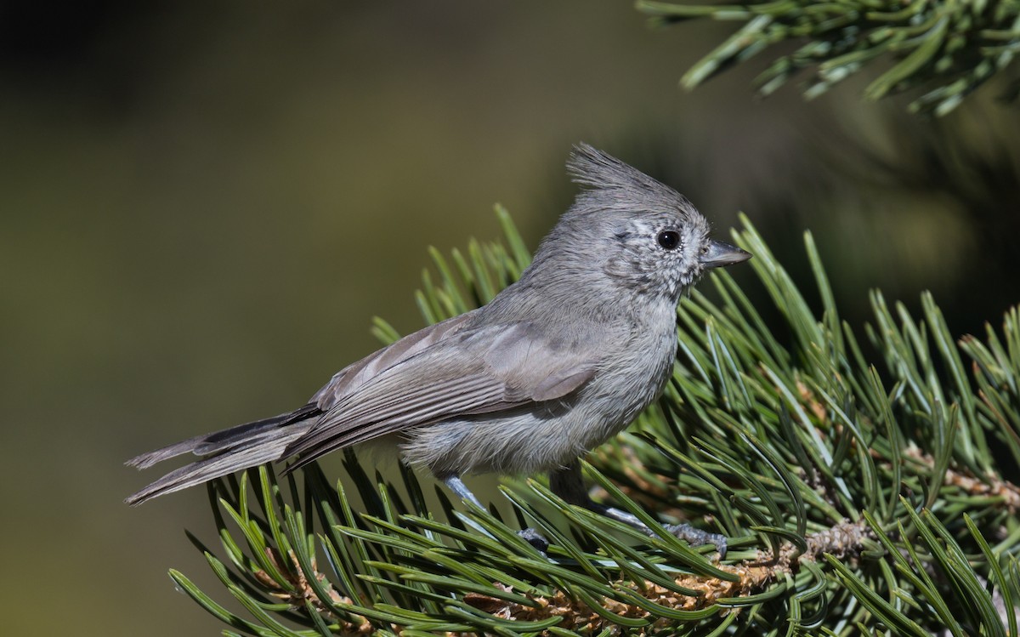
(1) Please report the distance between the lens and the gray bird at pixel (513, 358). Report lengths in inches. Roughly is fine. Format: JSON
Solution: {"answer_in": 12}
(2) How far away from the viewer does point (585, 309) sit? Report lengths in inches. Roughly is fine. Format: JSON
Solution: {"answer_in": 12}
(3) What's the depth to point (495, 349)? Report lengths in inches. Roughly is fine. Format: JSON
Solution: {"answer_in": 12}
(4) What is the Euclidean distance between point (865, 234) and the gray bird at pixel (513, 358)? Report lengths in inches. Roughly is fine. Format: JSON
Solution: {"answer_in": 3}
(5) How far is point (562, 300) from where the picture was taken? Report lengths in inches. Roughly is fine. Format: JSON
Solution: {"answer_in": 12}
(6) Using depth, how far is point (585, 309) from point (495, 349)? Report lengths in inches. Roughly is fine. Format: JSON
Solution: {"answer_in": 1}
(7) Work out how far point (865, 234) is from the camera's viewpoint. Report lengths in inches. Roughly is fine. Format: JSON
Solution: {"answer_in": 12}
